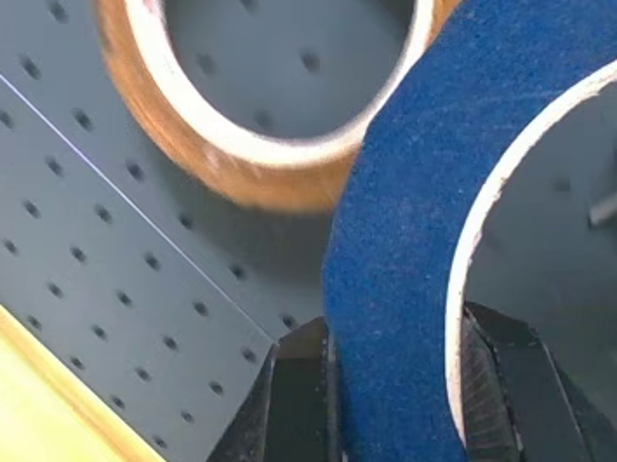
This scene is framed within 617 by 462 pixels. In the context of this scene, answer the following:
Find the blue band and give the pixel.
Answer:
[522, 82]

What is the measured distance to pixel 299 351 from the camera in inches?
3.44

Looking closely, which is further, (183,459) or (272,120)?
(183,459)

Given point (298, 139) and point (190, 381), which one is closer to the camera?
point (298, 139)

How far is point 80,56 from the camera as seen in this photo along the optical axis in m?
0.218

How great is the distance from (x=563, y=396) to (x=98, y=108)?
18.6cm

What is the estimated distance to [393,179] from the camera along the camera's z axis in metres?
0.094

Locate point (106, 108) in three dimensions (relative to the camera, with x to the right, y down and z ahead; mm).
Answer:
(-63, -38, 222)

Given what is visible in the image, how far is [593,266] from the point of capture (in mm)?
172

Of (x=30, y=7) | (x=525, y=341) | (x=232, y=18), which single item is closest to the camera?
(x=525, y=341)

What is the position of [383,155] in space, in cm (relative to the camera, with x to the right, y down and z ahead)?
(1.0, -1.0, 9.5)

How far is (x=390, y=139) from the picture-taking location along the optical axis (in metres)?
0.095

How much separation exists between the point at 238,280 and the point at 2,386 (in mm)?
120

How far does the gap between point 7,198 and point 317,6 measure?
0.148 meters

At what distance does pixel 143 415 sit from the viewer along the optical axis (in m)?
0.281

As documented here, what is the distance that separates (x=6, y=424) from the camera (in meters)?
0.269

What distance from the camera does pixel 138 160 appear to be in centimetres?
22.6

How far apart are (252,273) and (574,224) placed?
0.338ft
